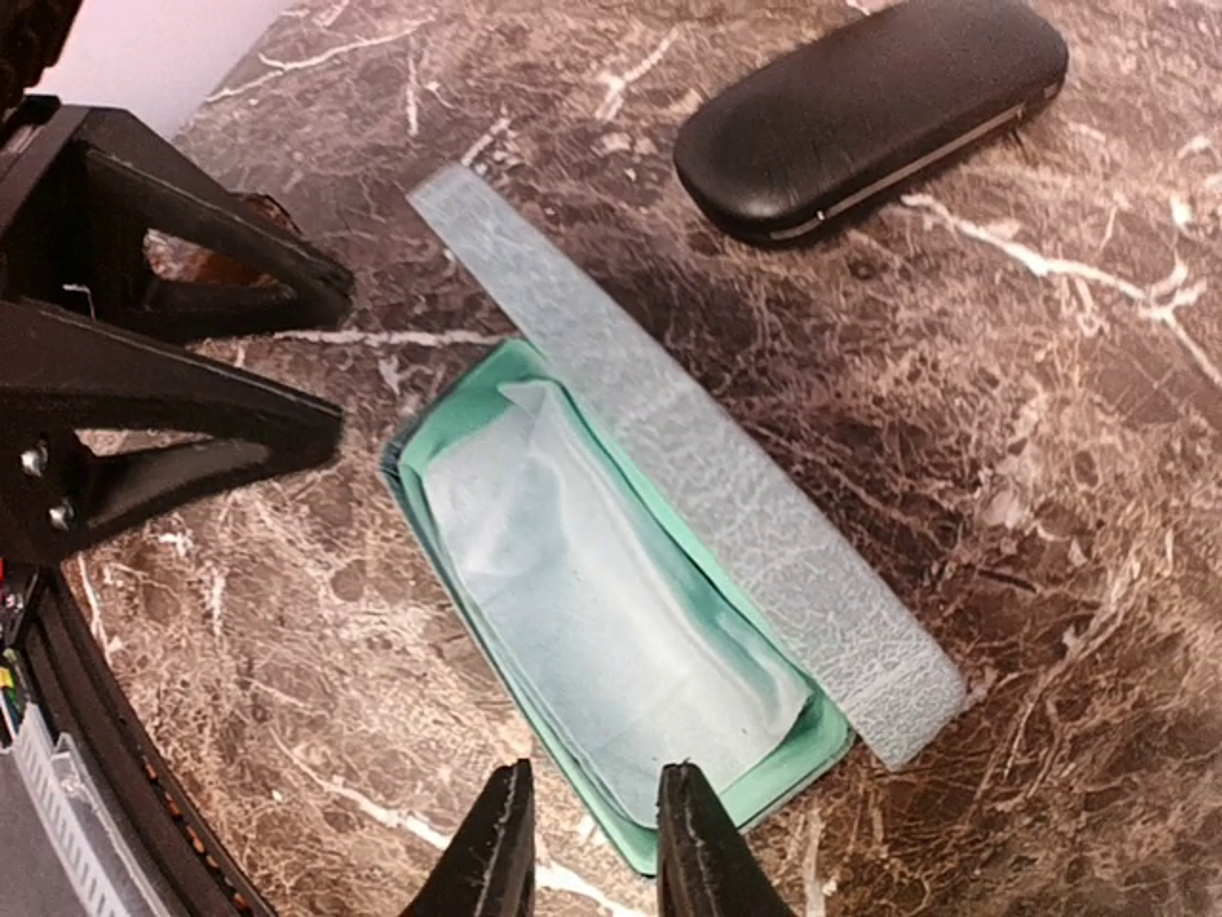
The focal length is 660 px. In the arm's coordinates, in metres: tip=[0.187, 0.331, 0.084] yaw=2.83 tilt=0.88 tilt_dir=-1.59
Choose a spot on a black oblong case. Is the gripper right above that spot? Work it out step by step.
Black oblong case: pixel (875, 104)
Spot straight below the gripper: (693, 756)
Error right in the image ≈ 0.080 m
Error up in the image ≈ 0.182 m
Image right, in the arm's axes = (cos(yaw), sin(yaw)) = (cos(2.83), sin(2.83)) = (-0.952, 0.307)
Image up, in the arm's axes = (-sin(yaw), cos(yaw)) = (-0.307, -0.952)
Move = error right × image right + error up × image up = 0.080 × (-0.952, 0.307) + 0.182 × (-0.307, -0.952) = (-0.132, -0.149) m
Target = tip + move = (0.187, 0.331) + (-0.132, -0.149) = (0.055, 0.182) m
Distance to move = √((-0.132)² + (-0.149)²) = 0.199 m
Lined up (within 0.02 m)? 0.199 ≥ 0.02, so no
